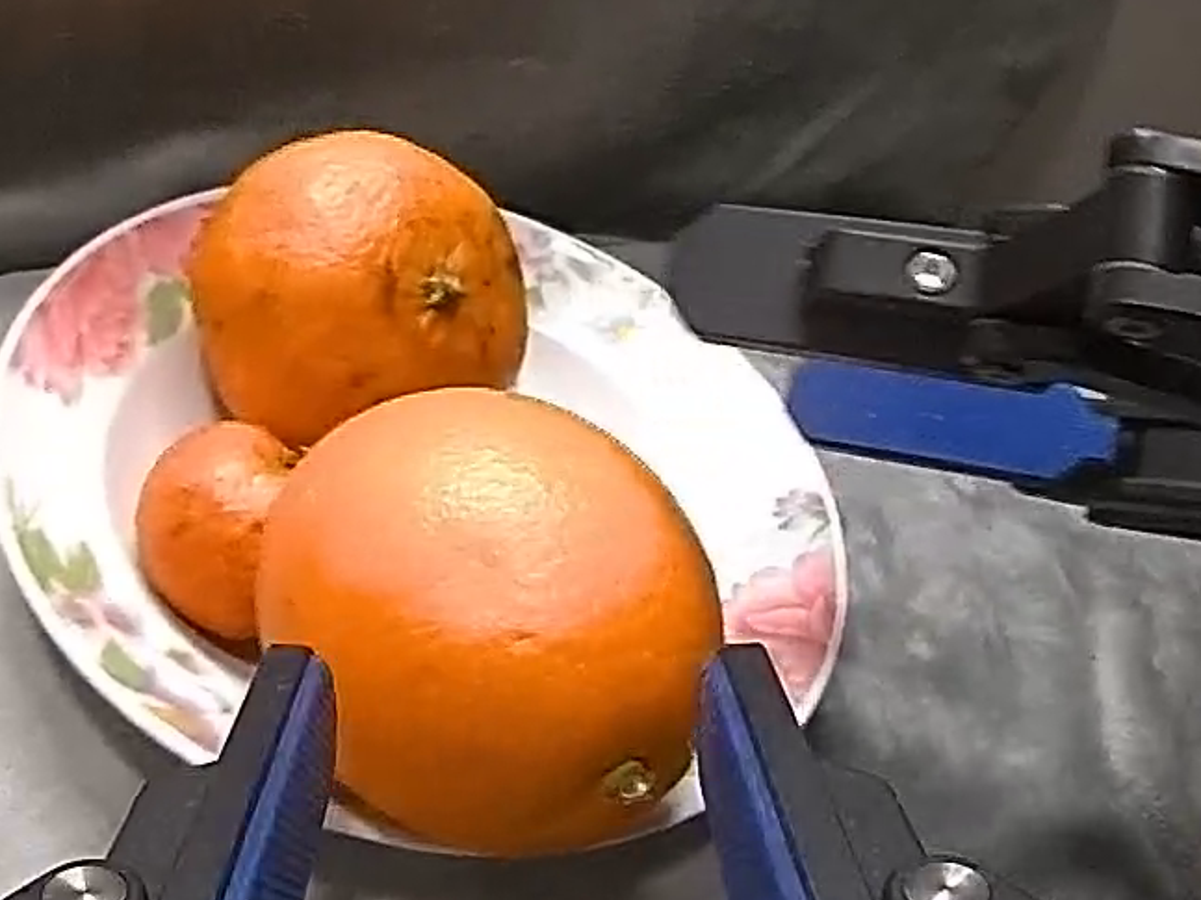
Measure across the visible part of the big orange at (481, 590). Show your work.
Real size ≈ 6.9 cm
Edges: (382, 404), (611, 835)
Size in pixels = sqrt((611 - 382)^2 + (835 - 404)^2) = 488 px
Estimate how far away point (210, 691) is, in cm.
17.9
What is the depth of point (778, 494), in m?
0.253
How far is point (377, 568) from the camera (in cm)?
14.6
